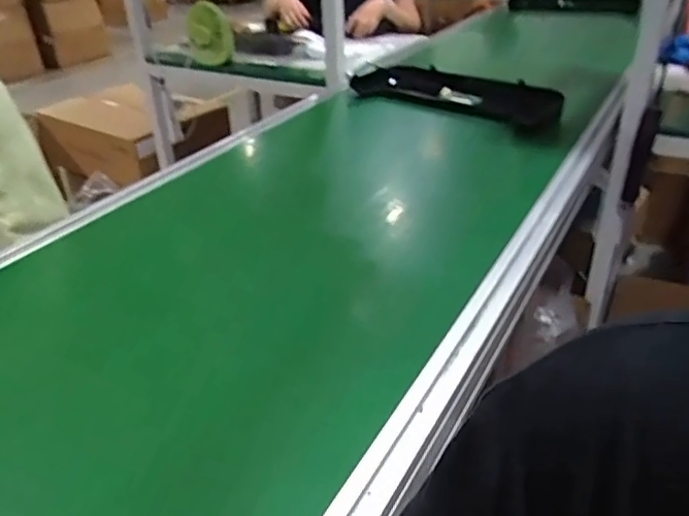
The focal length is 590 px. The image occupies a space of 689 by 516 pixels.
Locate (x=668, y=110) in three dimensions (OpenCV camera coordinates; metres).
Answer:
(0.669, -0.303, 1.224)

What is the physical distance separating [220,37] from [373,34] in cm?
54.2

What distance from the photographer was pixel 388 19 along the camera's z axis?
206.3 centimetres

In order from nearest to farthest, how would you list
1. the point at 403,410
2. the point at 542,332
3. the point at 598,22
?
1. the point at 403,410
2. the point at 542,332
3. the point at 598,22

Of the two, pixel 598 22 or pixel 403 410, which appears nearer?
pixel 403 410

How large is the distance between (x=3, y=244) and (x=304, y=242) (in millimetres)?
546

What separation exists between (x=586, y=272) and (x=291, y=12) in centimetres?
130.4

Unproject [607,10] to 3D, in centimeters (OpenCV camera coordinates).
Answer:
(111.2, -104.6, 251.5)

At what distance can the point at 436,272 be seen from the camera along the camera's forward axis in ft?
4.369

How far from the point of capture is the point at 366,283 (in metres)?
1.255

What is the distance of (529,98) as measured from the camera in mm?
1277

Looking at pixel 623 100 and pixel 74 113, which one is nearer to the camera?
pixel 623 100

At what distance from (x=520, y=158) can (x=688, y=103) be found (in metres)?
0.388

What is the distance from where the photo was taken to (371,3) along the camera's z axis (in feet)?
6.387

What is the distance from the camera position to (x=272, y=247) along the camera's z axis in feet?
3.982

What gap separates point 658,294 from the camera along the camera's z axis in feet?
5.279

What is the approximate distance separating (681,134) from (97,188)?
6.659ft

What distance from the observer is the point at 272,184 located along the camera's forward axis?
1.240 m

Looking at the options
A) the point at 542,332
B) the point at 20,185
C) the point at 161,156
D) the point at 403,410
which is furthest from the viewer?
the point at 161,156

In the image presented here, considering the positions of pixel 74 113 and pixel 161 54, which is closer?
pixel 161 54

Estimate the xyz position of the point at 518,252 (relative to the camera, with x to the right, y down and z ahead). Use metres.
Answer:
(0.236, -0.008, 0.805)

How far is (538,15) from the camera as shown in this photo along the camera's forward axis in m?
2.283

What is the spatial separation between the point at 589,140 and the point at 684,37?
52.5 centimetres
